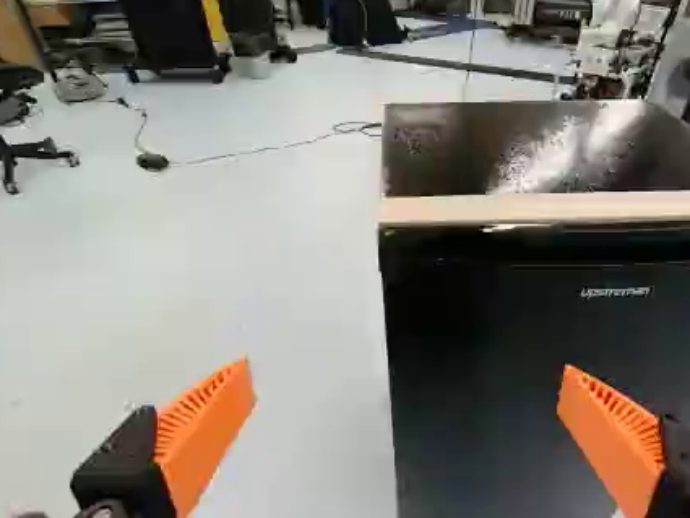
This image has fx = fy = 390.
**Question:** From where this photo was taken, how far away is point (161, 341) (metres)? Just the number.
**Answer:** 1.32

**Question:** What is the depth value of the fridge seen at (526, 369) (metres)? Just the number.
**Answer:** 0.42

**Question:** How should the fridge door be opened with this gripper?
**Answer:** Get a secure hold on the door's edge and pull it slowly, keeping the swing path clear so the fridge doesn't tip or shift.

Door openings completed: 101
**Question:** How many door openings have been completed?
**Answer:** 101 door openings

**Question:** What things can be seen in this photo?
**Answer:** A small fridge, two gripper fingers, a cable on the floor, part of a wheeled chair and some equipment in the background.

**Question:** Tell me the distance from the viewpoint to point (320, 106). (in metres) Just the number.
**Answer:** 3.44

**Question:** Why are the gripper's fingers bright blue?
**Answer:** They aren't blue; they're orange.

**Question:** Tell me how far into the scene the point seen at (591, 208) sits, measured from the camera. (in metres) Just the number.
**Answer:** 0.36

